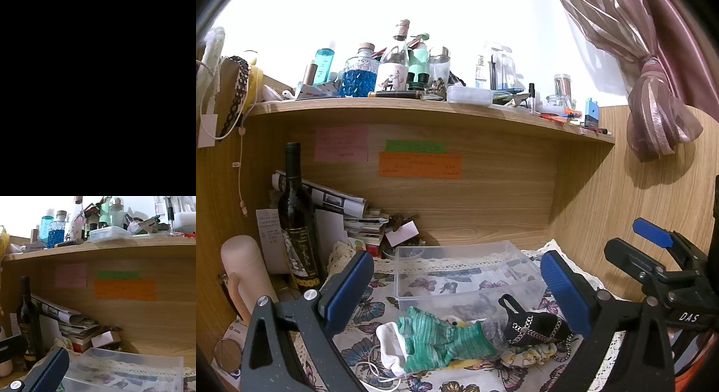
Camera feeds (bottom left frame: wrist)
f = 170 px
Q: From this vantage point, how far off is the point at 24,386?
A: about 0.072 m
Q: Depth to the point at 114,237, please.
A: about 0.297 m
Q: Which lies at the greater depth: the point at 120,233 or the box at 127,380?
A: the box at 127,380
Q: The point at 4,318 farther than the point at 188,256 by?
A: about 0.124 m
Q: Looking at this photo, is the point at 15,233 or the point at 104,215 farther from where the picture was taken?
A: the point at 15,233
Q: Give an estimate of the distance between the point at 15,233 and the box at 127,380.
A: about 0.872 m
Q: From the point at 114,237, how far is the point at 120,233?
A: about 0.014 m
